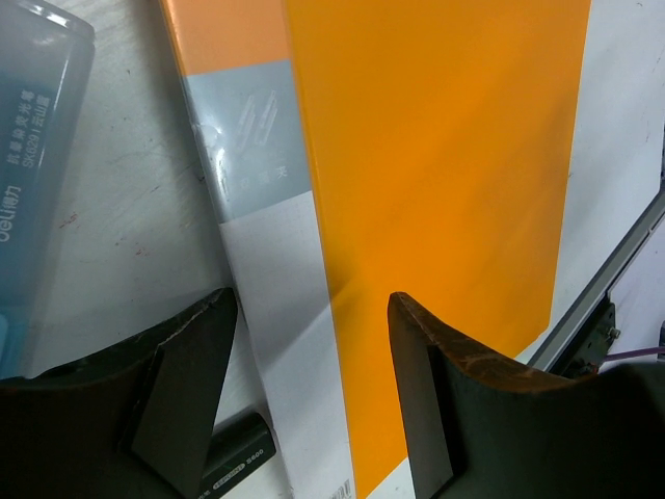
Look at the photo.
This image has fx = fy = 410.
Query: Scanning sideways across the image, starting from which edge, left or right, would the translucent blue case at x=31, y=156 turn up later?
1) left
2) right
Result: 2
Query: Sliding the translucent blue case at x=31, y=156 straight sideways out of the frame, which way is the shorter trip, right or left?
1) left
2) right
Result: 1
